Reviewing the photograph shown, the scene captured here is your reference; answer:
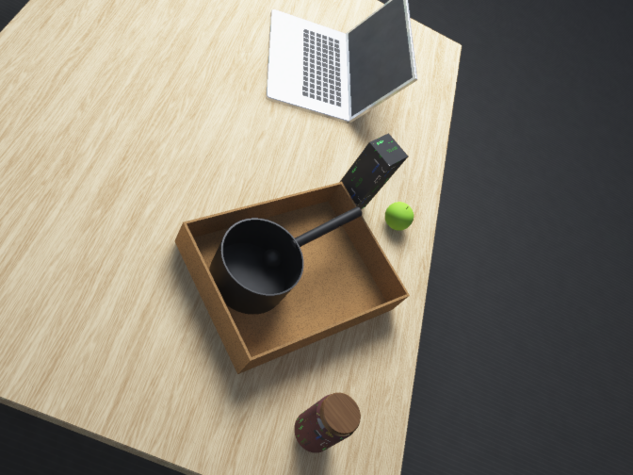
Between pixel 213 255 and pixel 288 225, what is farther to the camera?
pixel 288 225

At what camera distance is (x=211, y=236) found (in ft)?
4.237

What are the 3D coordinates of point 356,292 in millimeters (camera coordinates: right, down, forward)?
(87, 121, 1370)

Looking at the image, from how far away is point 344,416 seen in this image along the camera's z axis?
3.499ft

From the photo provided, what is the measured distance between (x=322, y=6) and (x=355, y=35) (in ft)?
0.566

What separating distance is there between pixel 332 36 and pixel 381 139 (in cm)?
57.9

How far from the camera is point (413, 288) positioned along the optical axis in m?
1.446

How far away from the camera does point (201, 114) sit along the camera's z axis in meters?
1.454

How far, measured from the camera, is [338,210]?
144.9 centimetres

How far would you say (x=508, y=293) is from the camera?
2589 mm

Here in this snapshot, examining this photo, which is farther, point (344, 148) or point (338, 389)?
point (344, 148)

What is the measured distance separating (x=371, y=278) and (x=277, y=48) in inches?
27.13

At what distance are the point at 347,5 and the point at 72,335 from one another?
132.7 centimetres

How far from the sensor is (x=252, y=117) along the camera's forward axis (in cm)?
151.6

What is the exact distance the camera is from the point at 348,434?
1071mm

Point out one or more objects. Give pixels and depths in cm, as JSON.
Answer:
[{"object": "laptop", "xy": [340, 62], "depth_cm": 174.0}, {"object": "pot", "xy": [252, 268], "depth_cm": 128.8}, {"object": "box", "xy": [373, 169], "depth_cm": 135.1}, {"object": "jar", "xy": [327, 422], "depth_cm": 104.8}]

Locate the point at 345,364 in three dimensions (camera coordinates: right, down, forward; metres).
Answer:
(0.058, 0.257, 1.270)

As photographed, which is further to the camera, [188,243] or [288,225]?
[288,225]
